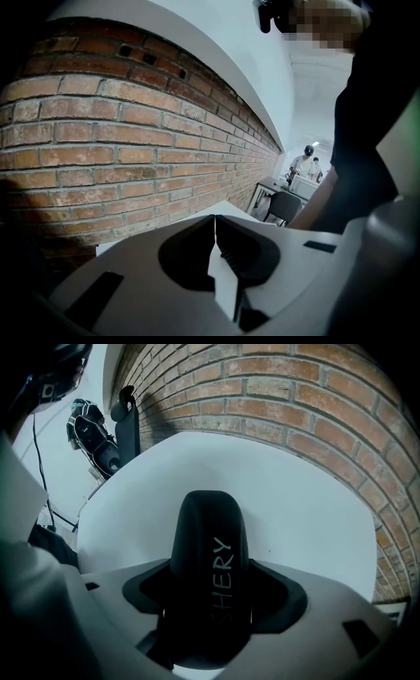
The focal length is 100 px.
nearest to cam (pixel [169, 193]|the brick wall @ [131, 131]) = the brick wall @ [131, 131]
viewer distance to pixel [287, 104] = 103 cm
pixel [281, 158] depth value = 254 cm
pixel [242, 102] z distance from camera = 53 cm
